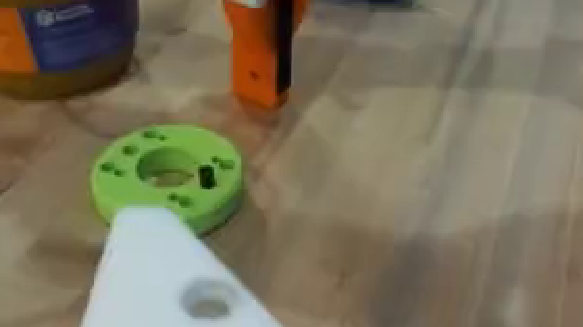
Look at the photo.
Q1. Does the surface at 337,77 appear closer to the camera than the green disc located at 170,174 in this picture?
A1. no

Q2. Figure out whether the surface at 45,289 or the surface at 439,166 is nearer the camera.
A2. the surface at 45,289

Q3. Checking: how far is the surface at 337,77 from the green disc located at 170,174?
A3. around 6.5 inches

